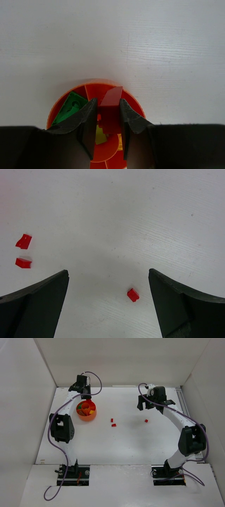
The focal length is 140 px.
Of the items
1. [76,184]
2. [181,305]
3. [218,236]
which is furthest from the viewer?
[76,184]

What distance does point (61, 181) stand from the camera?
30.7 cm

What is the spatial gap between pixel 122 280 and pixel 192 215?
18.7 cm

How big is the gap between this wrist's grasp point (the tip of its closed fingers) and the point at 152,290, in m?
0.05

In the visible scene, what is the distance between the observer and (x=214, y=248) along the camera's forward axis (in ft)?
0.86

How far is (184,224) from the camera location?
27.1cm

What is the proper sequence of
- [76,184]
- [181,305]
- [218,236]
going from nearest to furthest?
[181,305]
[218,236]
[76,184]

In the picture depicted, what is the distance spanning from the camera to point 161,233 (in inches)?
10.89

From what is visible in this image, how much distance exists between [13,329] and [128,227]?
25.0cm

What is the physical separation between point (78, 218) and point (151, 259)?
17.8 centimetres

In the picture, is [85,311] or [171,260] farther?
[85,311]

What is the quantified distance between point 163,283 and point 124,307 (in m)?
0.20

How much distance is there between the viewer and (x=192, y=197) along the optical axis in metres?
0.27

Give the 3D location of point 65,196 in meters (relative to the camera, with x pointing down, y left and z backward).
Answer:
(-0.127, 0.106, -0.306)

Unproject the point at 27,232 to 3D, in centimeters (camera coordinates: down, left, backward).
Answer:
(-5.2, 20.0, -32.0)

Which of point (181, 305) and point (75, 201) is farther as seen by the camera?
point (75, 201)

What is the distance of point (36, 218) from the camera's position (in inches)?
12.45

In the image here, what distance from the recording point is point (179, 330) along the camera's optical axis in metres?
0.08

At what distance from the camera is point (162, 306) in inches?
4.19

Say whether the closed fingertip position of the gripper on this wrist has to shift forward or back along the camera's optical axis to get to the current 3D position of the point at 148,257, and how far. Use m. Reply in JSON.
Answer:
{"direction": "forward", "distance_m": 0.131}

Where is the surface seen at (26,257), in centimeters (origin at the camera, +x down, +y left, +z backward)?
(0.7, 20.1, -32.0)

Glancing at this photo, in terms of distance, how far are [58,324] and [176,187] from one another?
1.259 ft

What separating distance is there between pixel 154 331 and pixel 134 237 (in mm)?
196

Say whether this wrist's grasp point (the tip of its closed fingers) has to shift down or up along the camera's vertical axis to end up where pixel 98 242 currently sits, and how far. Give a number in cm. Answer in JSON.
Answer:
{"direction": "up", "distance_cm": 4.5}

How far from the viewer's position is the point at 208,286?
26.4 centimetres

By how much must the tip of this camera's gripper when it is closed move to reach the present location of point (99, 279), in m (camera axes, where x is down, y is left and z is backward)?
(0.034, 0.024, -0.146)
